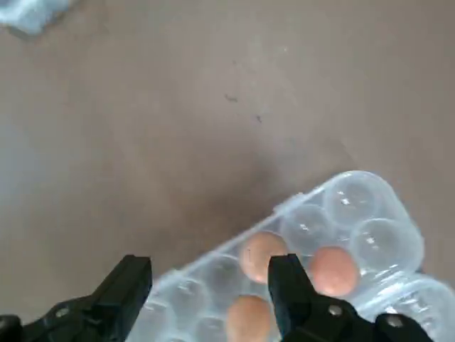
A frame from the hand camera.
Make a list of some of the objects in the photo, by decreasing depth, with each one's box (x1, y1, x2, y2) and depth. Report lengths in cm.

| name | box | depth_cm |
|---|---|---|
| brown egg | [225, 296, 272, 342] | 26.1 |
| clear plastic egg carton | [129, 171, 455, 342] | 26.1 |
| brown egg | [240, 232, 288, 284] | 24.7 |
| brown egg | [309, 247, 359, 296] | 24.6 |

